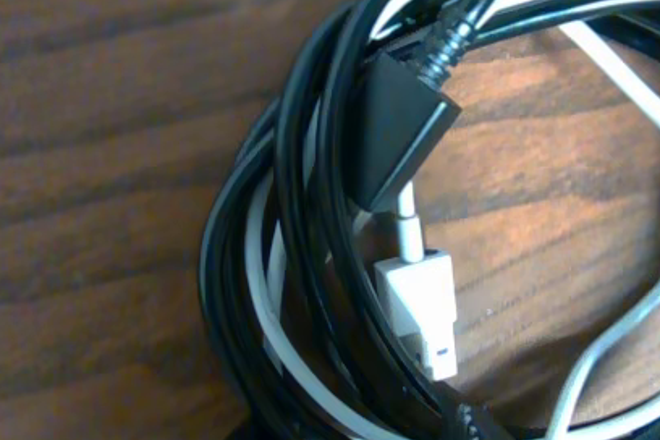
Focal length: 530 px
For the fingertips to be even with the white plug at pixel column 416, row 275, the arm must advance 1.1 centimeters.
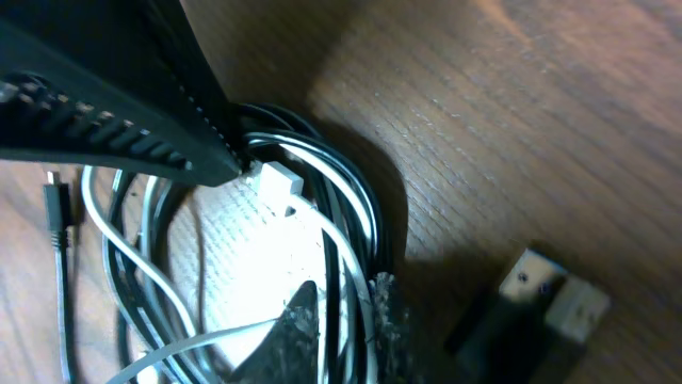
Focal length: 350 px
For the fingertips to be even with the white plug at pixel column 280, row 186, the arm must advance 2.4 centimeters.
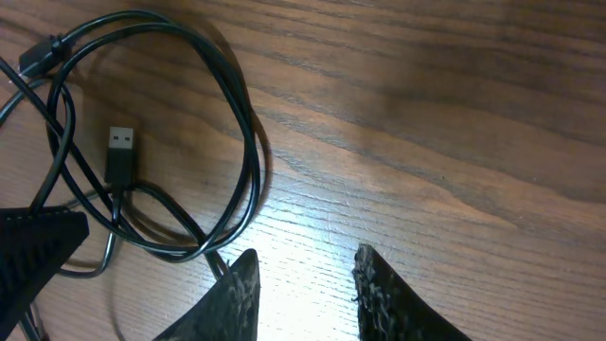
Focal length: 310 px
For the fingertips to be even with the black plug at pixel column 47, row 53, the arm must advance 12.2 centimeters.
